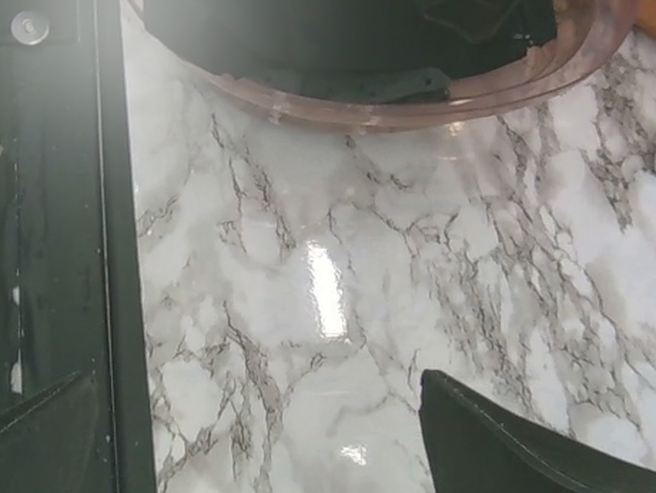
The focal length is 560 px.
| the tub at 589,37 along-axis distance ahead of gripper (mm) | 280 |
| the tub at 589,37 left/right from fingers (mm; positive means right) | +208 |
